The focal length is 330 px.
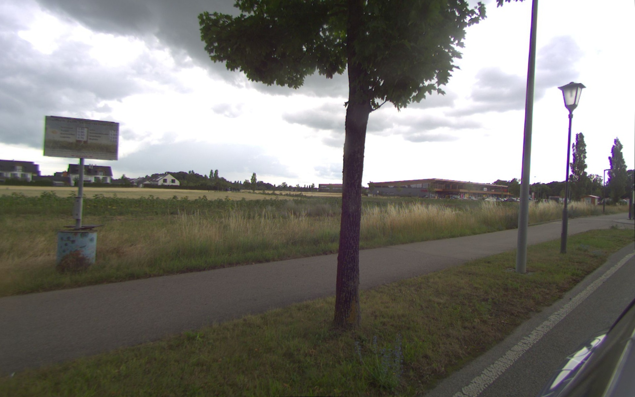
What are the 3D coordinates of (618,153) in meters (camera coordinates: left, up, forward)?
(-69.53, 9.13, 74.72)

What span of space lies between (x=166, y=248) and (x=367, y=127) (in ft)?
17.4

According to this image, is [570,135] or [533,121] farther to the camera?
[570,135]

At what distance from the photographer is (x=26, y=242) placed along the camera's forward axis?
7.38 m

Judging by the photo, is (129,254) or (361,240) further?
(361,240)

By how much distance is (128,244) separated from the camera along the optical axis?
864 cm

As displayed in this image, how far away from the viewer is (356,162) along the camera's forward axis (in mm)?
3345

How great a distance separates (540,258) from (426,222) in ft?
17.0

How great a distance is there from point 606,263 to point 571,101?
12.7ft

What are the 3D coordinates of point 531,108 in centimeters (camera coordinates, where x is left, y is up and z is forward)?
(-429, 164, 645)

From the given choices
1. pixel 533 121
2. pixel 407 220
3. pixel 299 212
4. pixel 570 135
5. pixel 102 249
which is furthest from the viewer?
pixel 299 212

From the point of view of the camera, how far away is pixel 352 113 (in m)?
3.38

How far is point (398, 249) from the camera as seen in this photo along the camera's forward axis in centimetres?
909

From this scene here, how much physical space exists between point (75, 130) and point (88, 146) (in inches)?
13.9

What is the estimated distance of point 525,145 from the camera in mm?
6393

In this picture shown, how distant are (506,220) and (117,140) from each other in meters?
17.4

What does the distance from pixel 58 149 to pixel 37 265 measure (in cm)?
208

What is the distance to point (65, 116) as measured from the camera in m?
5.98

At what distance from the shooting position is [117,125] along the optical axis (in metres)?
6.28

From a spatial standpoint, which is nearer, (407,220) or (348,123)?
(348,123)

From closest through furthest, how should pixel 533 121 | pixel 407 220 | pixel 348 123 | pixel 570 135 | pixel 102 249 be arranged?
pixel 348 123, pixel 533 121, pixel 102 249, pixel 570 135, pixel 407 220

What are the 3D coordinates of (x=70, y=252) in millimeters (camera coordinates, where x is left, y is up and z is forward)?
(4229, -979, 5726)

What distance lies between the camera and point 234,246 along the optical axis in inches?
301
